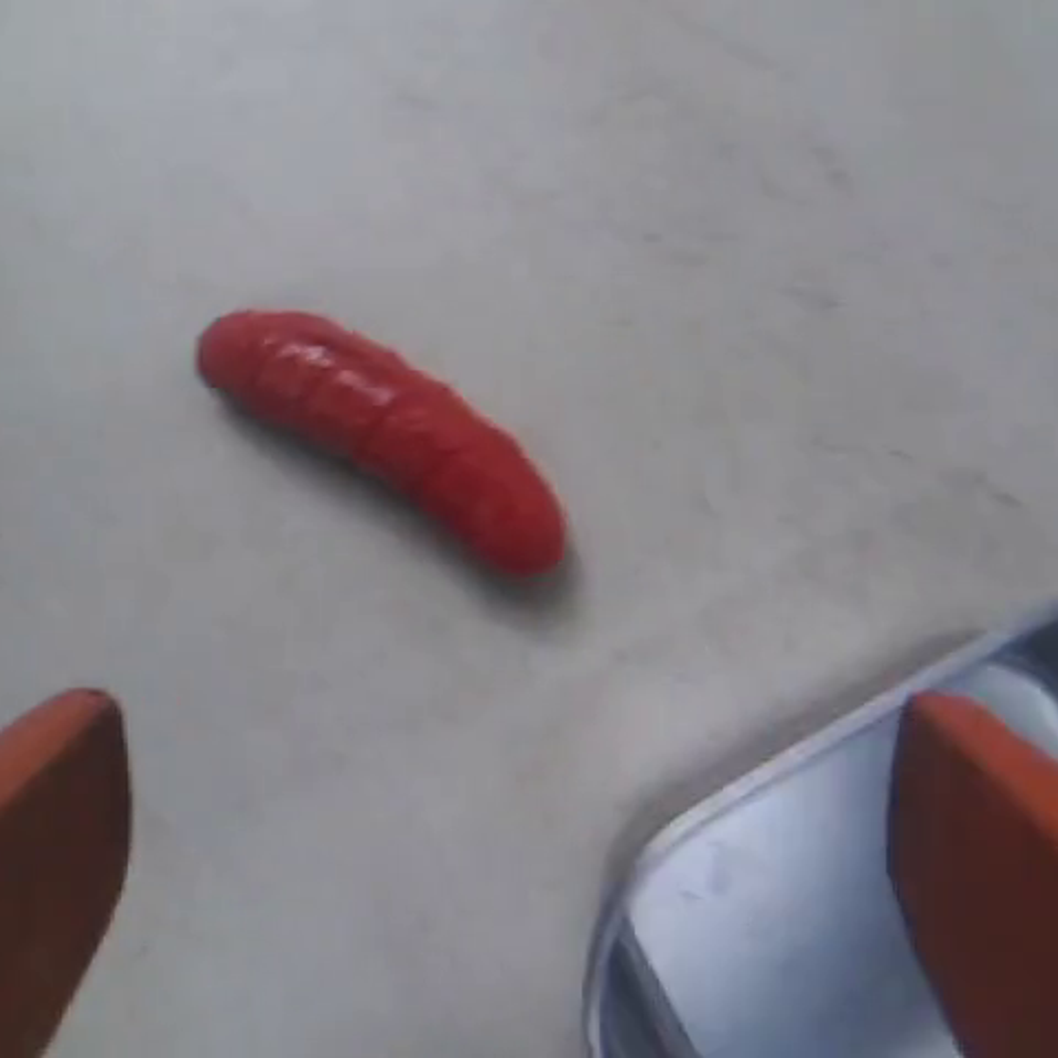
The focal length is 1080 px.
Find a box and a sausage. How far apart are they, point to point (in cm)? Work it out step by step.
Box: pixel (772, 790), depth ≈ 25.7 cm
Sausage: pixel (386, 437), depth ≈ 23.7 cm
Offset across the image ≈ 12.1 cm
Depth offset = 25.7 − 23.7 = 2.0 cm
Distance = √(offset across the image² + depth offset²) = √(12.1² + 2.0²) = 12.3 cm
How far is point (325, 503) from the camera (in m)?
0.262
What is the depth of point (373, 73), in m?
0.274
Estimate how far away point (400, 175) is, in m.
0.272
